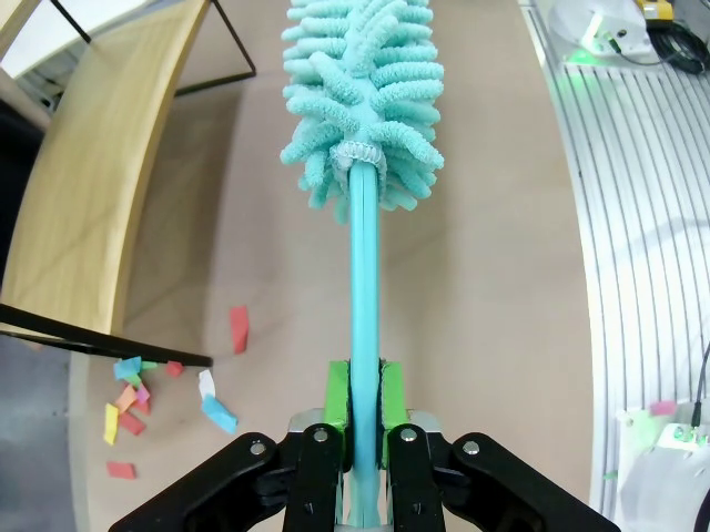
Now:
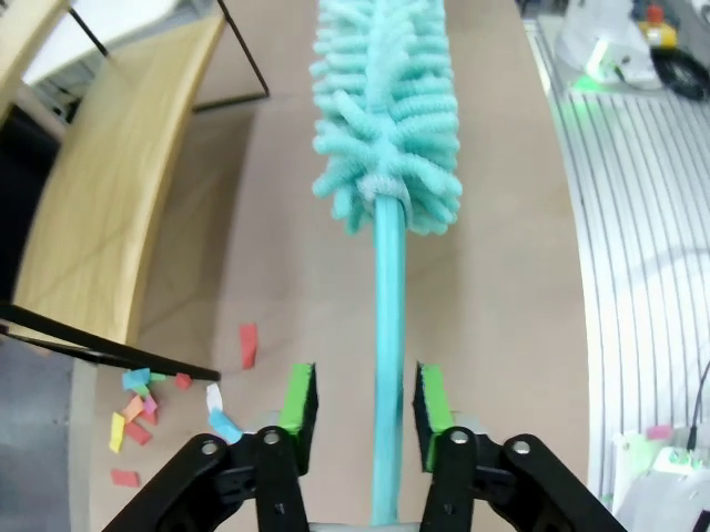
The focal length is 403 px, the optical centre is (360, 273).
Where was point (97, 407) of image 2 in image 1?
[89, 398]
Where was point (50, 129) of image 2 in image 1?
[35, 120]
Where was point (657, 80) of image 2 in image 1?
[654, 53]
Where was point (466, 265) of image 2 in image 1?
[462, 240]
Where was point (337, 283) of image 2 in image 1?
[329, 262]
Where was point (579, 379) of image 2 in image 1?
[581, 356]
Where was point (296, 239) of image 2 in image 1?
[286, 219]
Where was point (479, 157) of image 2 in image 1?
[473, 130]
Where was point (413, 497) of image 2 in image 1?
hidden
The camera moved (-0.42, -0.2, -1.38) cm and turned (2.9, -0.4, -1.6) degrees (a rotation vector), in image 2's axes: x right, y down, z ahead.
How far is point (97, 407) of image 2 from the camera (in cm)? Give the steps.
Same point in image 1: (89, 398)
Lens distortion: too large to triangulate
Depth by eye ≈ 43.5 cm
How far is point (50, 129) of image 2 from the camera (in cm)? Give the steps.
Same point in image 1: (35, 120)
Lens distortion: too large to triangulate
Depth by eye ≈ 54.4 cm
